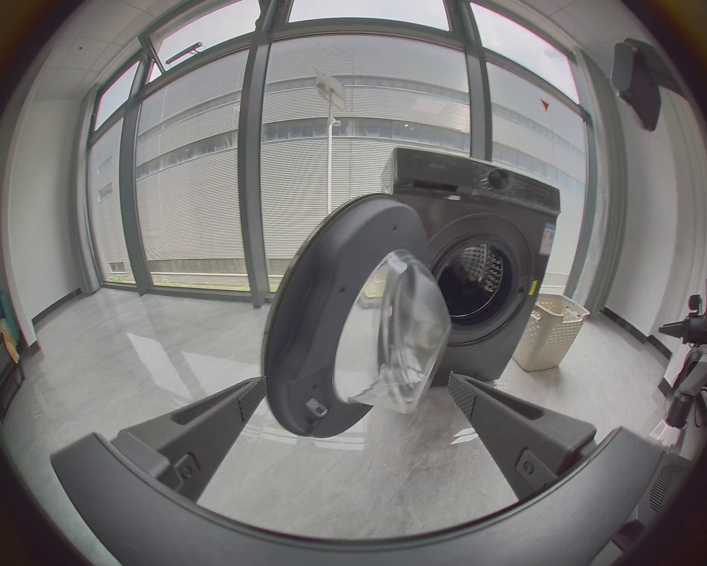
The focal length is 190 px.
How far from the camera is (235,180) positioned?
1.109 metres

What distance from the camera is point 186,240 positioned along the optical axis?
1.287 meters

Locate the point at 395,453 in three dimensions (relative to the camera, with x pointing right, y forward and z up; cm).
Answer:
(13.4, 47.5, -54.3)

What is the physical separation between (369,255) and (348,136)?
1.199m

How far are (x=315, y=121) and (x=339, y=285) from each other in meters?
1.325

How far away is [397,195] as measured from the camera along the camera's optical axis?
455 mm

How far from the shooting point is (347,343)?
0.758 ft

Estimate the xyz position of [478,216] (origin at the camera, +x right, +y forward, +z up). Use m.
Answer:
(0.345, 0.456, 0.183)

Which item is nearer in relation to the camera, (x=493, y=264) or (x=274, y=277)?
(x=493, y=264)

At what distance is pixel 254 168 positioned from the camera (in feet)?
3.395

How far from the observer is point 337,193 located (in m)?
1.171

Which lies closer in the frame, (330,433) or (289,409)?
(289,409)

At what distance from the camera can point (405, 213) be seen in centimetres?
28.3

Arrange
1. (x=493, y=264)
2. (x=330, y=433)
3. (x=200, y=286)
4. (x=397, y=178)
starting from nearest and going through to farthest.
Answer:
(x=330, y=433)
(x=397, y=178)
(x=493, y=264)
(x=200, y=286)

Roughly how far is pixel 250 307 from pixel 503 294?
1505mm

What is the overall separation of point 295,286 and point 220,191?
4.888ft

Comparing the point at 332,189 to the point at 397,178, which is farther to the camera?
the point at 332,189

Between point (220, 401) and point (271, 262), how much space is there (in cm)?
143.0

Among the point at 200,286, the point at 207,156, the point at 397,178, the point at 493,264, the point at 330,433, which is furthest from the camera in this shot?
the point at 200,286

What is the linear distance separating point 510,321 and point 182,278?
2.365 metres

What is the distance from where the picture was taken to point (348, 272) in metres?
0.200

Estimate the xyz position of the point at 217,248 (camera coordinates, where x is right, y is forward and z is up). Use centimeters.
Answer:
(-108.2, 131.5, 27.1)

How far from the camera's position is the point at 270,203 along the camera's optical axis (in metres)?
1.198
